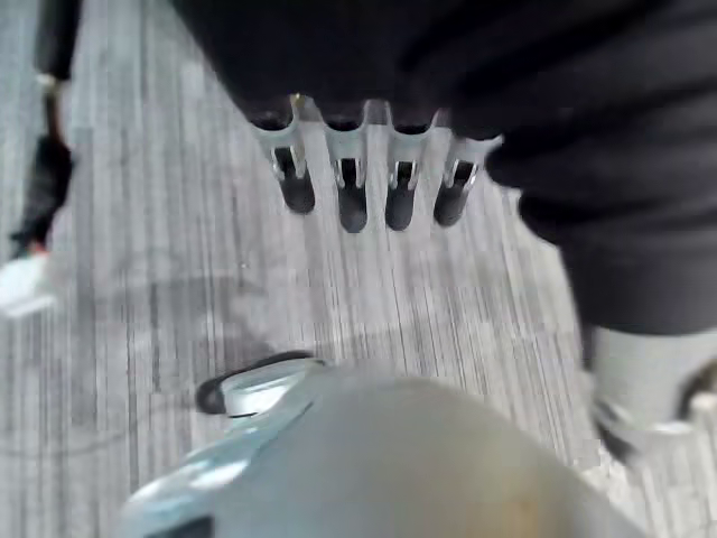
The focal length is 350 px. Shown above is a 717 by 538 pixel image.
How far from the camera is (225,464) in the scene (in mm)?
256

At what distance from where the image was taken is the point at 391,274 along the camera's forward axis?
0.65m

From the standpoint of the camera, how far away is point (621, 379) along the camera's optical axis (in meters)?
0.12

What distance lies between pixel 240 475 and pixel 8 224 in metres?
0.59

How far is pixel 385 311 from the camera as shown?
2.093 ft

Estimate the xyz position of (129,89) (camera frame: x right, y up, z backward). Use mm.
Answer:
(-402, 339, -595)

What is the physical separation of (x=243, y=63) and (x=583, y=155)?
0.07m

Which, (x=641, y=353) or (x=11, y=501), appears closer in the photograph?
(x=641, y=353)

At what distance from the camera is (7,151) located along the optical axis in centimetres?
53.9

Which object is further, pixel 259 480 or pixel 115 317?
pixel 115 317

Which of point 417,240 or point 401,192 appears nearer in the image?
point 401,192

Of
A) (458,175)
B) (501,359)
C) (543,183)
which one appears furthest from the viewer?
(501,359)

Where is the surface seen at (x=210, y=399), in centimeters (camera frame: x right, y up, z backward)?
(-24.1, -17.0, -54.2)

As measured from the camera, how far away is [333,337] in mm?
606

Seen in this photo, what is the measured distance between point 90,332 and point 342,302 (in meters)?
0.38

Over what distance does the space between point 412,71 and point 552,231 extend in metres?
0.06

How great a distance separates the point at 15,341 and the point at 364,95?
2.183ft

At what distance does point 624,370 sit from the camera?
11.9 centimetres

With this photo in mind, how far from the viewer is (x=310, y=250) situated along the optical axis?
0.62m

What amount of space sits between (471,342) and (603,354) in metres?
0.56

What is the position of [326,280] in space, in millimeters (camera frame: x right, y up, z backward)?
(-71, 15, -622)

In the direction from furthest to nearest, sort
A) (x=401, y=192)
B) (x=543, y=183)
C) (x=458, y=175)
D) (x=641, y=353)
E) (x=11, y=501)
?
(x=11, y=501) > (x=401, y=192) > (x=458, y=175) > (x=641, y=353) > (x=543, y=183)

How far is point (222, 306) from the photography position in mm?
573
